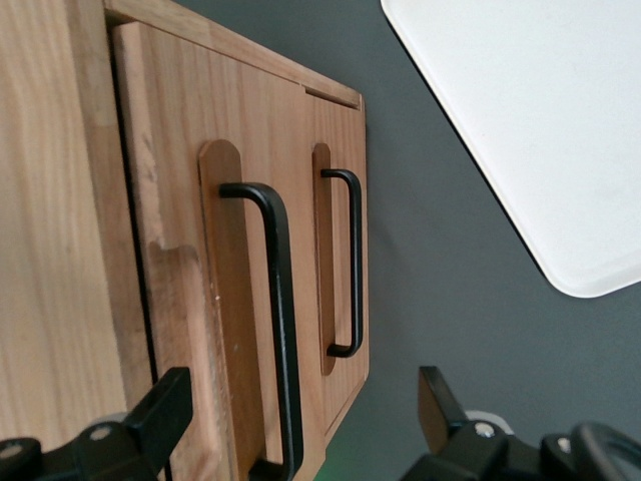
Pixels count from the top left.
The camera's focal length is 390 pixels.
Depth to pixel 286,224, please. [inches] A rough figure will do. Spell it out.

seven inches

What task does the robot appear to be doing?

It may be getting ready to pull a handle and open the wooden cabinet, though the gripper isn't holding one yet.

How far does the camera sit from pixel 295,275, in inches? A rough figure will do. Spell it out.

eleven inches

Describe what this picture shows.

A tilted close view shows a light wooden cabinet with two black bar handles, a white rounded-corner panel at the upper right, and black gripper parts along the bottom edge.

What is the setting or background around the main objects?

The objects are set against a plain, dark grey surface.

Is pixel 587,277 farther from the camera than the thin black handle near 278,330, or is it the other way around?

pixel 587,277

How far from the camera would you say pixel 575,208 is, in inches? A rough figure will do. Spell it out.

fourteen inches

